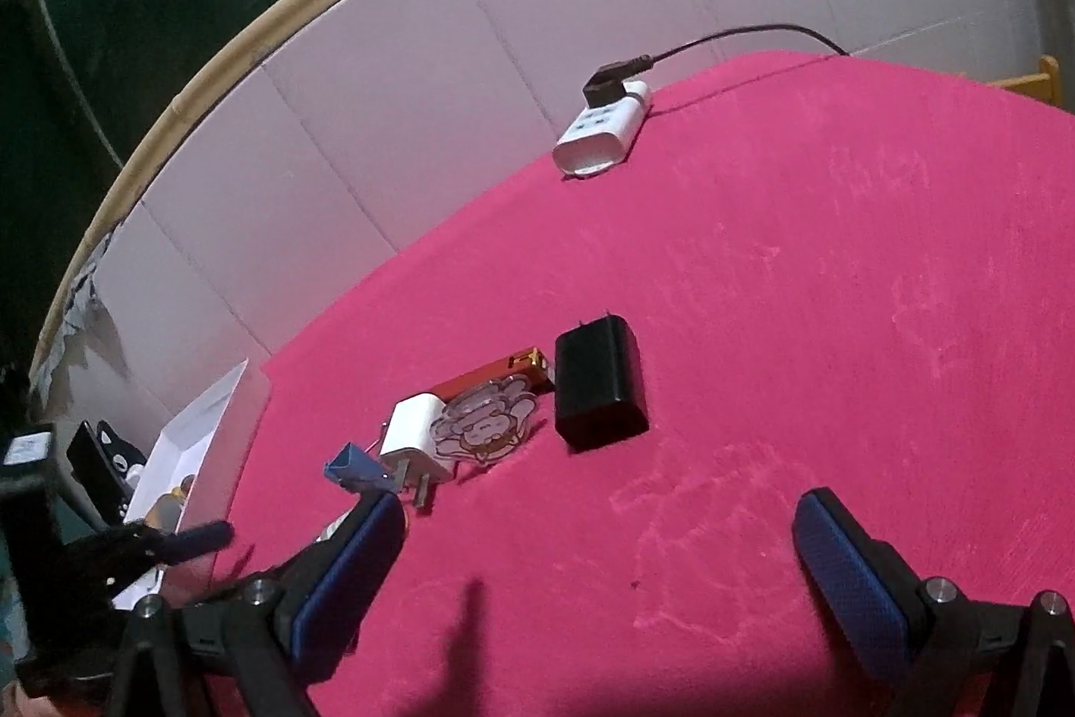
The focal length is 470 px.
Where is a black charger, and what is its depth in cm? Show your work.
Pixel: (597, 366)
Edge pixels: (587, 323), (605, 445)
Size in the image = sqrt((605 - 587)^2 + (445 - 323)^2) = 123 px
Physical size ≈ 4.5 cm
Depth = focal length * physical size / size in the image = 470 * 4.5 / 123 = 17.2 cm
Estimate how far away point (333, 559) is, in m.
0.075
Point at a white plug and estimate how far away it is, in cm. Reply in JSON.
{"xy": [601, 137], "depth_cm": 31.1}
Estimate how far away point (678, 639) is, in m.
0.107
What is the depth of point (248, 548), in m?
0.223
